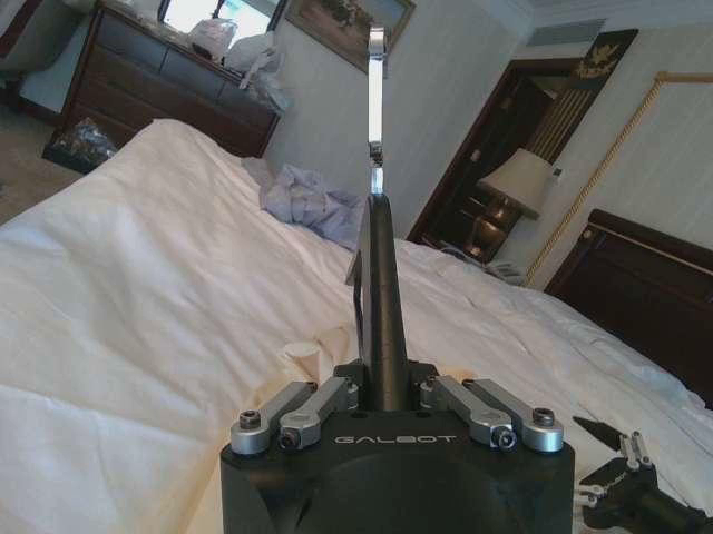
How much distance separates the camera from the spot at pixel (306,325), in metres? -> 0.599 m
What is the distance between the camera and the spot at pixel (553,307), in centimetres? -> 197.8 cm
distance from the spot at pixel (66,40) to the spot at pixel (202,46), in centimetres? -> 83.7 cm
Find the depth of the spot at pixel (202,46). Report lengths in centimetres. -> 275.4 cm
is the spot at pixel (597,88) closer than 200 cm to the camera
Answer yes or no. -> no
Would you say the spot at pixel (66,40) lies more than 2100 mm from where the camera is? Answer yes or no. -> yes
